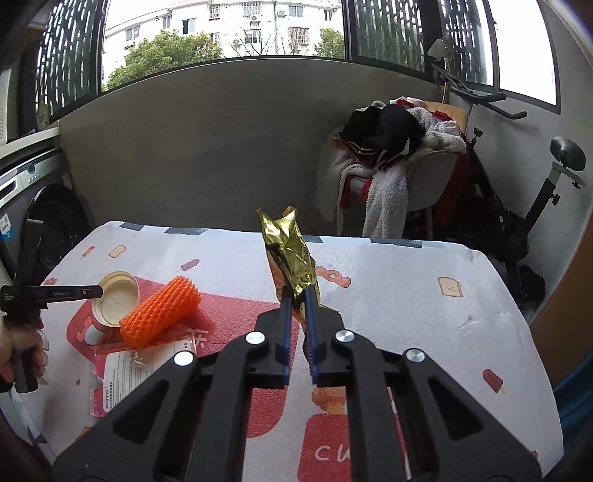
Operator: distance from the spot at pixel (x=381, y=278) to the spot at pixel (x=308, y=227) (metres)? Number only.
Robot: 1.006
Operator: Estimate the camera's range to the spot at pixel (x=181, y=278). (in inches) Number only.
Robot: 10.6
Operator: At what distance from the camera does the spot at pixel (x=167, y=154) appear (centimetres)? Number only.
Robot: 88.3
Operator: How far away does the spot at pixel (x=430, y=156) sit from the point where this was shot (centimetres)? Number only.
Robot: 66.4
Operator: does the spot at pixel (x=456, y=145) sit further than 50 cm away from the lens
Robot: yes
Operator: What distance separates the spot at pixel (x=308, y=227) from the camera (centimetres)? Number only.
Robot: 131.4
